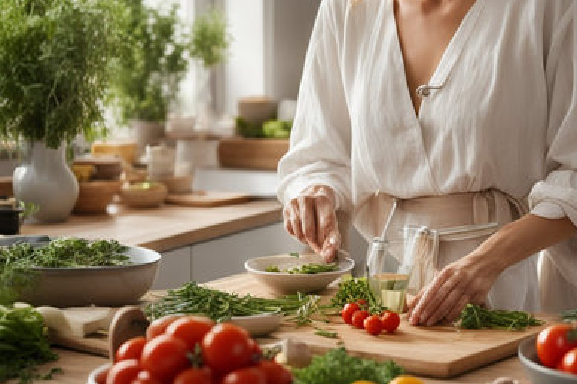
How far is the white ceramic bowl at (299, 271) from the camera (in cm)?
233.6
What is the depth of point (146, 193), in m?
3.81
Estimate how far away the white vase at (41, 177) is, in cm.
343.8
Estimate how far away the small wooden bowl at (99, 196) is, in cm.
367.4
